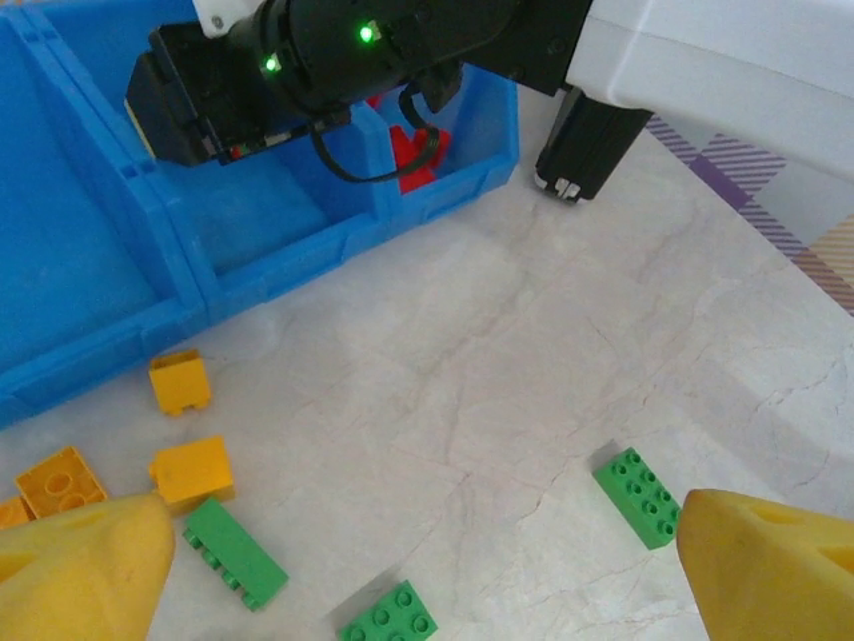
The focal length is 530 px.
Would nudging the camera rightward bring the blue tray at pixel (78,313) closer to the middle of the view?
no
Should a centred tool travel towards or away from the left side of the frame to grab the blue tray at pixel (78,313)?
towards
